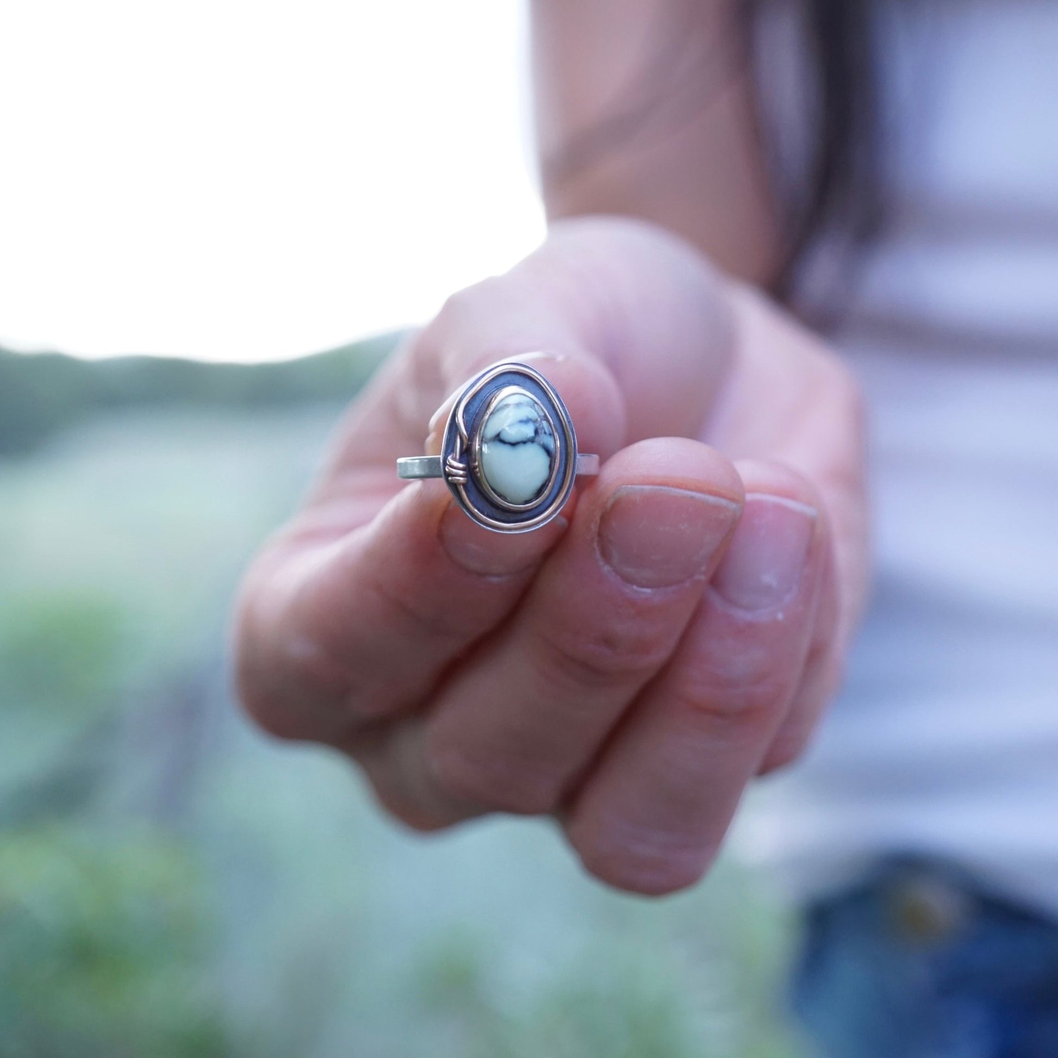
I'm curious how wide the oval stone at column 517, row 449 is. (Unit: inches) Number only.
0.3

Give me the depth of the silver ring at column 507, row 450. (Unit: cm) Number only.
15.7

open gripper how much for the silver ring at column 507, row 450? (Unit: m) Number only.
0.018

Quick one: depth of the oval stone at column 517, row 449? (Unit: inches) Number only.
6.2

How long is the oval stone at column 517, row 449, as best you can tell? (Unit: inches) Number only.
0.5

